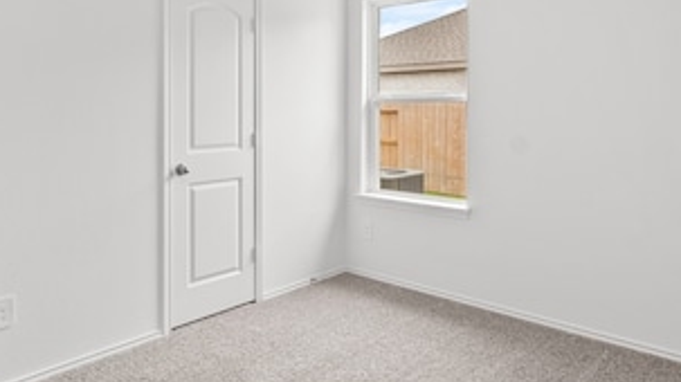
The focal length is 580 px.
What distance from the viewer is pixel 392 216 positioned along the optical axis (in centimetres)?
398

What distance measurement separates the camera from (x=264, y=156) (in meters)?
3.62

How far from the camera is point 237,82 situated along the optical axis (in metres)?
3.44

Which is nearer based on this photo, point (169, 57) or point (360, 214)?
point (169, 57)

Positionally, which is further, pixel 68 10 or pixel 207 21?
pixel 207 21

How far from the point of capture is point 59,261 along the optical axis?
2.74 metres

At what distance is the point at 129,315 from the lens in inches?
119

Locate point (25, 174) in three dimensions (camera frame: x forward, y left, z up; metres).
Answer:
(2.59, 1.39, 0.09)

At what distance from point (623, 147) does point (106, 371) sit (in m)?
2.70

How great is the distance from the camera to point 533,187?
10.8 ft

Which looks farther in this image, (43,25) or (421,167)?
(421,167)

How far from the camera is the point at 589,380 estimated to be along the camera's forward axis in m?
2.66

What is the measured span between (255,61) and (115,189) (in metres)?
1.15

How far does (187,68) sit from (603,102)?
2218mm

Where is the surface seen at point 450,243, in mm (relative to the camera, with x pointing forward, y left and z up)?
(3694, -691, -312)

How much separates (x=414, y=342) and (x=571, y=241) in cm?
100

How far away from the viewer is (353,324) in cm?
332

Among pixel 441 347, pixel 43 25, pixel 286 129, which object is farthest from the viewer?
pixel 286 129

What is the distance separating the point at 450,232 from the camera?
3.69 m

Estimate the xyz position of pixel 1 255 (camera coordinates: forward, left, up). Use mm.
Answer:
(2560, 1456, -261)

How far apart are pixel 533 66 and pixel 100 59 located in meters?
2.29

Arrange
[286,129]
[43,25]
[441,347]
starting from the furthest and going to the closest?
[286,129]
[441,347]
[43,25]

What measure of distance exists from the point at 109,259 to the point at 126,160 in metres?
0.49
